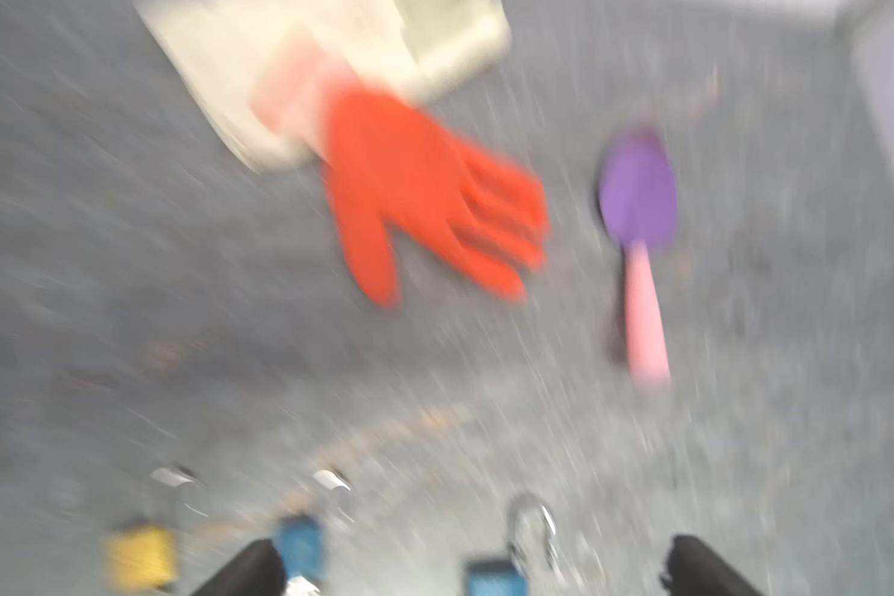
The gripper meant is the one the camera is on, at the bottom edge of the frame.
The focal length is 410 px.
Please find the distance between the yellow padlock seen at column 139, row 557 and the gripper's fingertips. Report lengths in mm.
210 millimetres.

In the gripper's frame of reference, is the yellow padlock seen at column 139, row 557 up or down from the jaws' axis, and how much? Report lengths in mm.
Down 101 millimetres.

